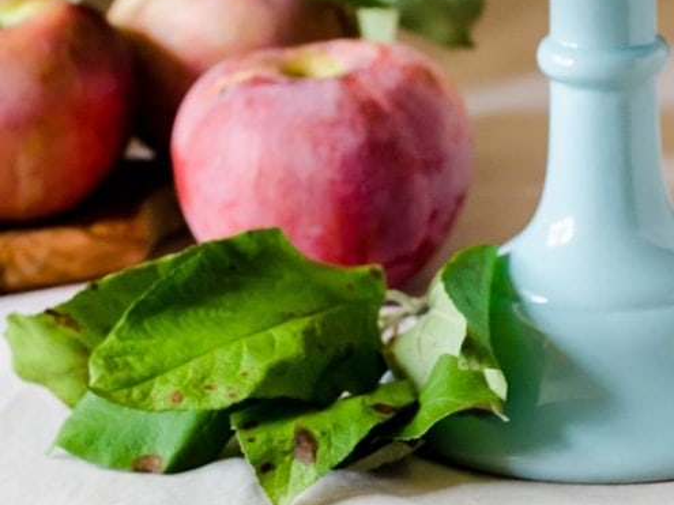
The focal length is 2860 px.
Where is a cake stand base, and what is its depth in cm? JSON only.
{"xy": [627, 283], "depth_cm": 69.5}
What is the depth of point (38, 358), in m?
0.690
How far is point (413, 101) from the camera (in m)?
0.758
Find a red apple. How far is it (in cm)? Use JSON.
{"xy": [327, 153], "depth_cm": 74.5}
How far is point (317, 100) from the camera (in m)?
0.749
